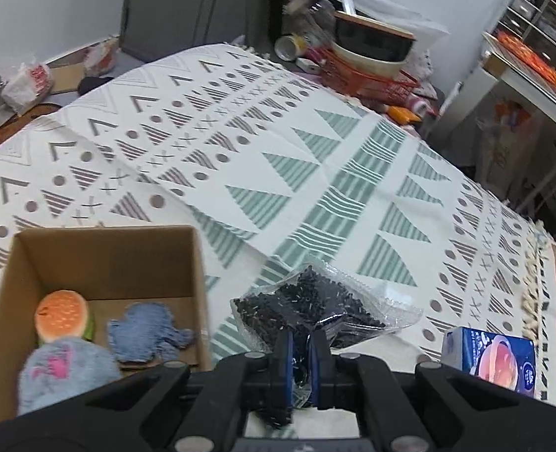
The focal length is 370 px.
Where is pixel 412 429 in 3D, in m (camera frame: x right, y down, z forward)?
(0.026, 0.040, 0.061)

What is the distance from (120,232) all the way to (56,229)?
0.054 m

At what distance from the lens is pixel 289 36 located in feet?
2.578

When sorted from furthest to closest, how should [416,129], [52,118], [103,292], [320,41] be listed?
[320,41], [416,129], [52,118], [103,292]

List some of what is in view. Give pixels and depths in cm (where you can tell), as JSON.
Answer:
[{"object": "bead bag", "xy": [324, 310]}, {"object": "box", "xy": [104, 261], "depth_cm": 27.4}]

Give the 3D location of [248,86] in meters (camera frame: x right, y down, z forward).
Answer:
(-0.052, -0.238, 0.598)

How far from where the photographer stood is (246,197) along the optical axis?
0.442 meters

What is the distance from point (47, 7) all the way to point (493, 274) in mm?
1580

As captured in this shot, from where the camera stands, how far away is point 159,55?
1.429 metres

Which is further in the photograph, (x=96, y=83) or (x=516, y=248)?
(x=96, y=83)

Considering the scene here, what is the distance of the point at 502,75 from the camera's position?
19.70 inches

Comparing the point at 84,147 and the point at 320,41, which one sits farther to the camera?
the point at 320,41

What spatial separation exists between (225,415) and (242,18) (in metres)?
1.348

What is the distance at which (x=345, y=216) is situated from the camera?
453mm

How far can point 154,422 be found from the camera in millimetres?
69

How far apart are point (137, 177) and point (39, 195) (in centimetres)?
12.5

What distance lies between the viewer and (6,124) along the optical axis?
1009 millimetres

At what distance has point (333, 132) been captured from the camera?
1.875 feet
